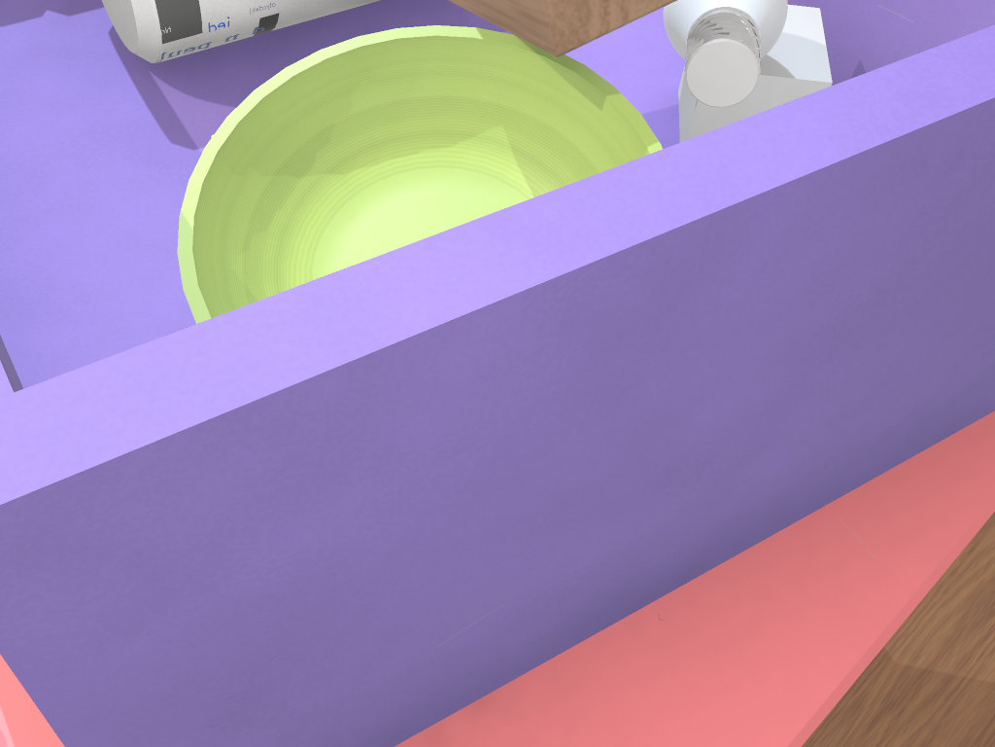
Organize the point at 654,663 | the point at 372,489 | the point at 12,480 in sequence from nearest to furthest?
the point at 12,480, the point at 372,489, the point at 654,663

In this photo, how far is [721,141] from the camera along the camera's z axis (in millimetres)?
134

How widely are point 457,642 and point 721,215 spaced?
9.0cm

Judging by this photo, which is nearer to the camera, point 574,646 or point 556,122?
point 574,646

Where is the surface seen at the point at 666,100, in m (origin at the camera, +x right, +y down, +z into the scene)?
(0.049, -0.080, 0.323)

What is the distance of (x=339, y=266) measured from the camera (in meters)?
0.242

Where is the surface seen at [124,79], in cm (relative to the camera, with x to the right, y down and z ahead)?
(-10.5, -8.3, 31.1)

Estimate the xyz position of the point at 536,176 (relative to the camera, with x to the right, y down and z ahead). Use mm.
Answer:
(9, -44, 249)

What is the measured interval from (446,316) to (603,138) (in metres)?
0.135

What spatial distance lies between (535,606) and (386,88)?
0.404ft

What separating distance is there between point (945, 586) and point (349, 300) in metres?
1.242

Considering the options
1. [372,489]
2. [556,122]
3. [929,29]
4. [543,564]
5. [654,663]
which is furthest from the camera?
[929,29]

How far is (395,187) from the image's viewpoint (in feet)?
0.824

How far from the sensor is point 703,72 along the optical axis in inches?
9.67

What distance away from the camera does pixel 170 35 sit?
29.3 cm

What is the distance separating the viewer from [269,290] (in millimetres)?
234

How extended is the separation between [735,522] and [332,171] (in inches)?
4.59

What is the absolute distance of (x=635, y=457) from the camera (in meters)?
0.167

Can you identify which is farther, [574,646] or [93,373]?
[574,646]

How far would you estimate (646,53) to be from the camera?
0.336m

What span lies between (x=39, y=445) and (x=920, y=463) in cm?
21.0

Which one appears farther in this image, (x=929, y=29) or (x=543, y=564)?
(x=929, y=29)

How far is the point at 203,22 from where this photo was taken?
0.968 feet
